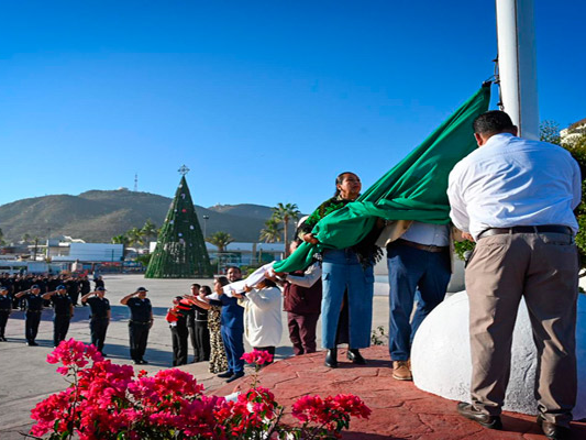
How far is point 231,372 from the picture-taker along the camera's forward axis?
22.4 feet

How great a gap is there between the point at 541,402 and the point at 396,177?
5.69ft

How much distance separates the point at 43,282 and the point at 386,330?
1489 centimetres

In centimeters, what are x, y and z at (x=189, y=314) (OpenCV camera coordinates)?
(-201, 182, 942)

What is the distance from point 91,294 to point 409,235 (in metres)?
9.11

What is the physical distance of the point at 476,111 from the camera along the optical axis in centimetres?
376

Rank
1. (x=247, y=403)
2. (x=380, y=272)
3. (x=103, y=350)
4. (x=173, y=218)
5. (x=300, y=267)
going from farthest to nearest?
(x=173, y=218)
(x=380, y=272)
(x=103, y=350)
(x=300, y=267)
(x=247, y=403)

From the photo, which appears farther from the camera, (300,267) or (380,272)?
(380,272)

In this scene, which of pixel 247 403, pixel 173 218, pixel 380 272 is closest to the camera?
pixel 247 403

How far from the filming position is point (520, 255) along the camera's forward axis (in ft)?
7.43

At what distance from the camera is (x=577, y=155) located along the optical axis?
15.1 metres

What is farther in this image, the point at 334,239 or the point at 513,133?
the point at 334,239

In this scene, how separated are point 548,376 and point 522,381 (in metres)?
0.31

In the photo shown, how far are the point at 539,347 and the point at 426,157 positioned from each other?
158cm

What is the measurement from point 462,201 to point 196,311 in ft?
24.0

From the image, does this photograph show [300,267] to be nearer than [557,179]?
No

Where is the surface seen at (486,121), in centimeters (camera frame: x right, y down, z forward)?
(101, -51, 262)

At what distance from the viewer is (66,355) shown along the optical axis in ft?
8.29

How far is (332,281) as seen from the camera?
3.79 meters

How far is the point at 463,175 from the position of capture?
8.28ft

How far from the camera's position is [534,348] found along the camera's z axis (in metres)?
2.60

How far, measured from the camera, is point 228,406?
222cm

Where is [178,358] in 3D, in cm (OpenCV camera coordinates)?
(-216, 260, 915)
